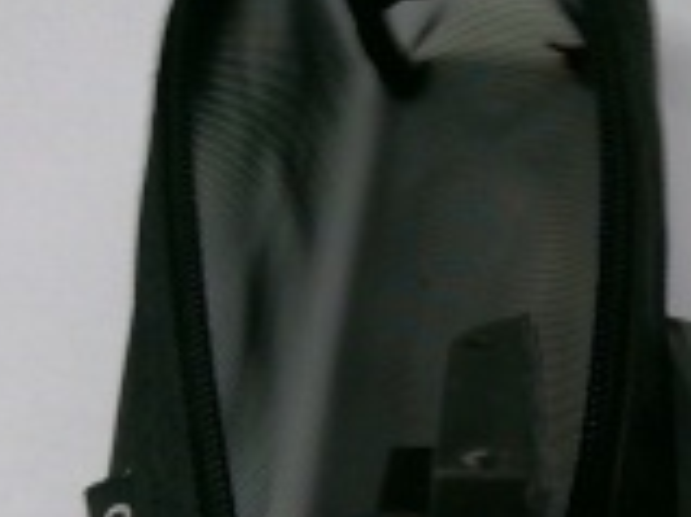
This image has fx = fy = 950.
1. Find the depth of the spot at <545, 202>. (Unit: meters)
The spot at <545, 202> sits about 0.198 meters away.
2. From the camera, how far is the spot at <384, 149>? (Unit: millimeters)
I'd say 209 millimeters.
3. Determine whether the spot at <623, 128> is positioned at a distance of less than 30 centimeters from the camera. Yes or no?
yes
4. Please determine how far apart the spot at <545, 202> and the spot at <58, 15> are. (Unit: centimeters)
The distance is about 14.5 centimeters.
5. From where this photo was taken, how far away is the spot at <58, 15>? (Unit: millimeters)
268 millimeters, roughly.
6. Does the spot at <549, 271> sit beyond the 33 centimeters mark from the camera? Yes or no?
no
